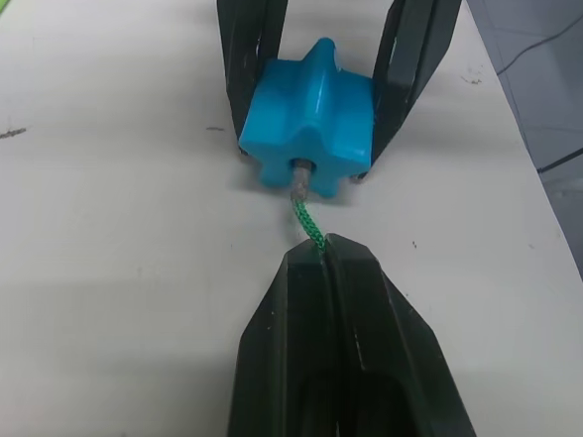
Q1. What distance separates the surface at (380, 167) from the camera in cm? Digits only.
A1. 12.3

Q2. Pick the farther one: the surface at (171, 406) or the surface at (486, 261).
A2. surface at (486, 261)

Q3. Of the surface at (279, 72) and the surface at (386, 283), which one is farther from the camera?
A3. surface at (279, 72)

